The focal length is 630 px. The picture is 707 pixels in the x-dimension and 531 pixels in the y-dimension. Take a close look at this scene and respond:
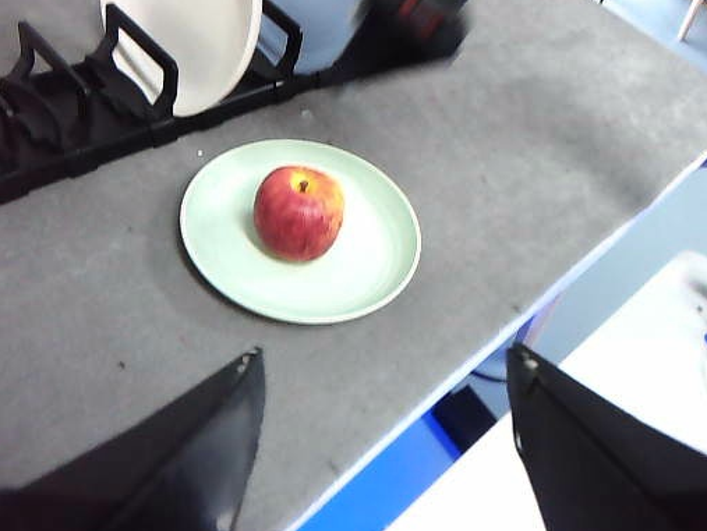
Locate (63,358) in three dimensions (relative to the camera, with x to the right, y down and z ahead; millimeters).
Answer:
(-194, 62, 442)

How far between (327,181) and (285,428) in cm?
19.3

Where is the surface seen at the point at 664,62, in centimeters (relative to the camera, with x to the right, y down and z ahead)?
(45.8, -30.1, 90.5)

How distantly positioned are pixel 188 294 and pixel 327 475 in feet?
0.565

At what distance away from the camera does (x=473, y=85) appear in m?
0.756

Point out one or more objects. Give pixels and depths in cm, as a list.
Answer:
- green plate (364, 259): 54.3 cm

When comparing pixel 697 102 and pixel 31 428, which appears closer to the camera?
pixel 31 428

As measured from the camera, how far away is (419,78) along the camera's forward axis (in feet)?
2.429

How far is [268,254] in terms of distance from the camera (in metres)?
0.526

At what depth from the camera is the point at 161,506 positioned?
0.286 feet

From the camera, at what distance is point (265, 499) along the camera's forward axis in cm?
41.0

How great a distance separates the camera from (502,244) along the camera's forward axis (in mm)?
599

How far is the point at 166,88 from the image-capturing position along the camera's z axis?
557 mm

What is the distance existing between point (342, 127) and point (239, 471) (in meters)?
0.568

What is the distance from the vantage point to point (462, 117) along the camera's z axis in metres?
0.711

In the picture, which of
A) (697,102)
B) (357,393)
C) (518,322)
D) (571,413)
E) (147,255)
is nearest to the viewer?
(571,413)

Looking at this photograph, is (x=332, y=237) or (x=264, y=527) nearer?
(x=264, y=527)

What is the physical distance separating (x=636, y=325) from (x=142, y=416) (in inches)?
16.60
